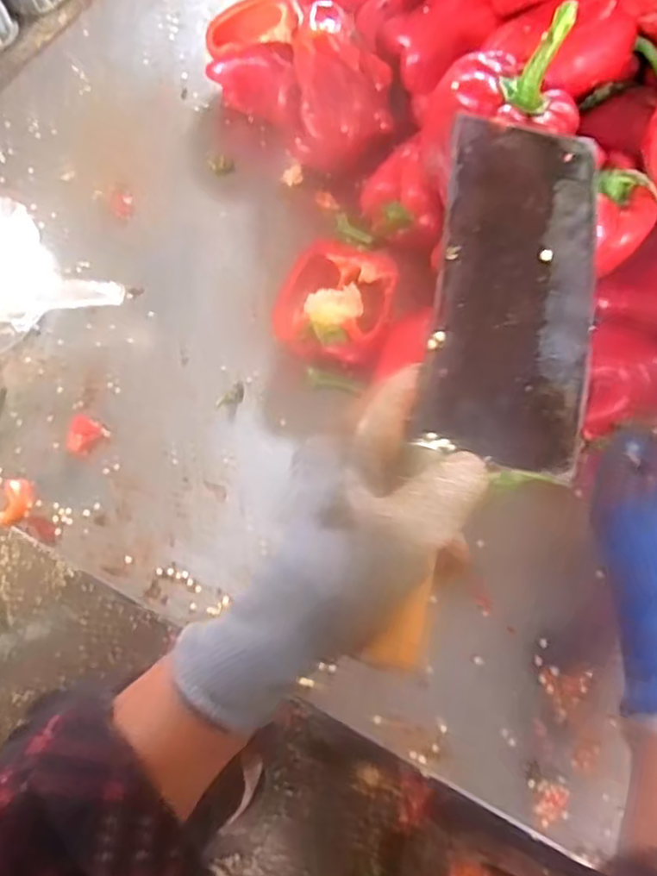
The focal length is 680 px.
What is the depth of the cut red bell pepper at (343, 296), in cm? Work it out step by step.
Edges: (349, 245), (321, 362)
Actual size ≈ 9.4 cm
Size in pixels = sqrt((349 - 321)^2 + (362 - 245)^2) = 120 px
Distance from the camera = focal length * actual size / size in pixels = 680 * 9.4 / 120 = 53.3 cm
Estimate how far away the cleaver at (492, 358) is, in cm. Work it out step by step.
Edges: (499, 123), (412, 666)
Actual size ≈ 26.0 cm
Size in pixels = sqrt((499 - 412)^2 + (666 - 123)^2) = 550 px
Distance from the camera = focal length * actual size / size in pixels = 680 * 26.0 / 550 = 32.1 cm
